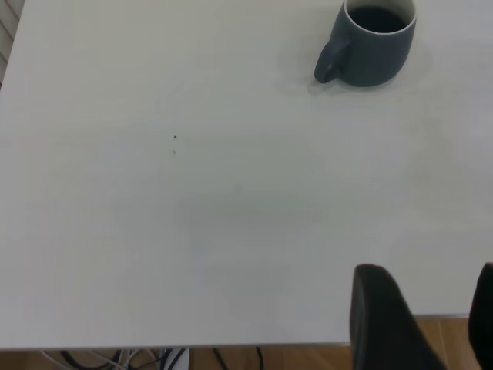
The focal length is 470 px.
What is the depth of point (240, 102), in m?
0.577
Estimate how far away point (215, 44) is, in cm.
61.7
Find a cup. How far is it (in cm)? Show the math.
Position in the image: (370, 42)
Edges: (326, 43), (411, 43)
Apparent size = 411 - 326 = 85 px
True size ≈ 9.3 cm
Depth = focal length * true size / apparent size = 470 * 9.3 / 85 = 51.4 cm
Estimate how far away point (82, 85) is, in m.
0.591
